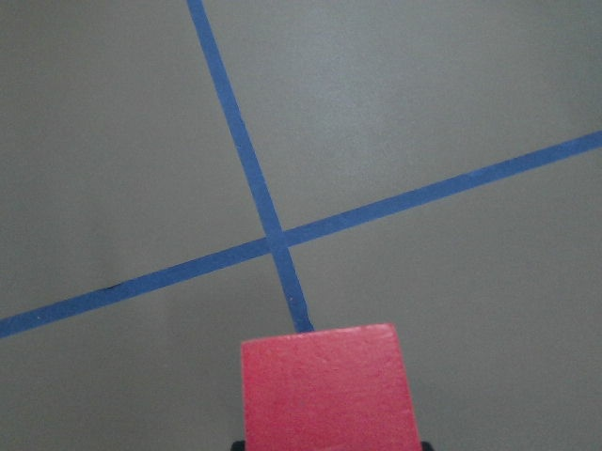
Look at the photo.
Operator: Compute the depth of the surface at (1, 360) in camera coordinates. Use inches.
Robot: ~9.2 in
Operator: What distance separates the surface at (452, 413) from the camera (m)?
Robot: ~0.225 m
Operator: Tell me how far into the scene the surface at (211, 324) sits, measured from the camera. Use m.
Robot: ~0.239 m
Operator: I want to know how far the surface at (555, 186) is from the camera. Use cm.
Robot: ~26.3 cm
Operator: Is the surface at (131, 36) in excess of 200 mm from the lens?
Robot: yes
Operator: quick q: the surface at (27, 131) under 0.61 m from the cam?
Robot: yes
